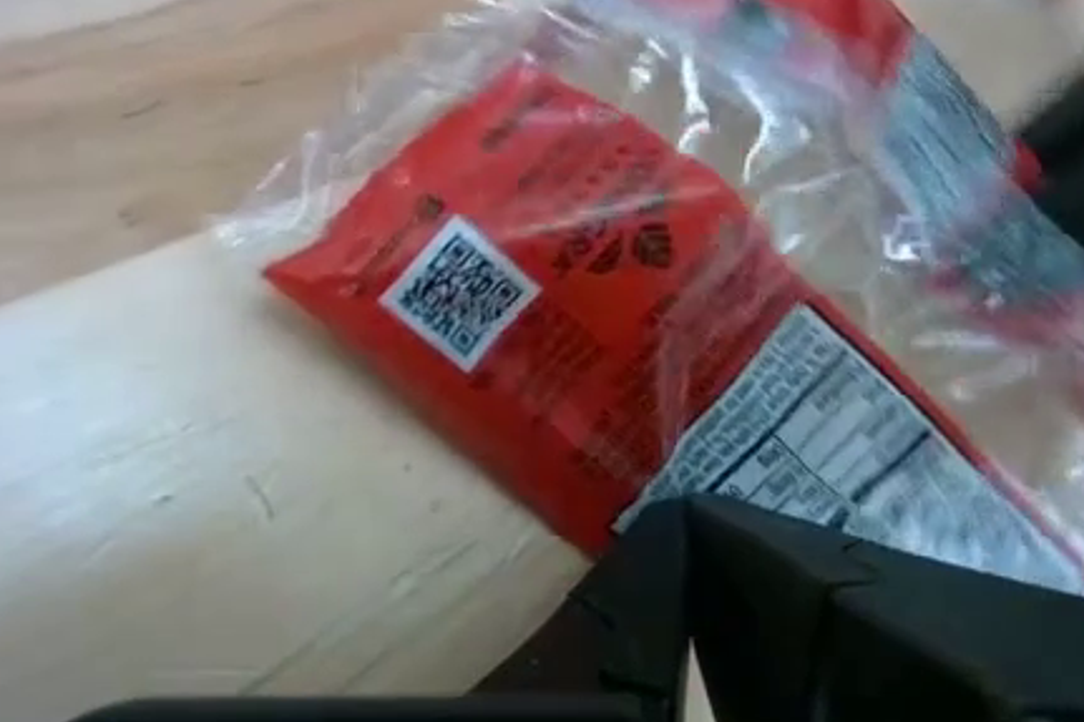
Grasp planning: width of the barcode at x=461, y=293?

Around 1.4cm.

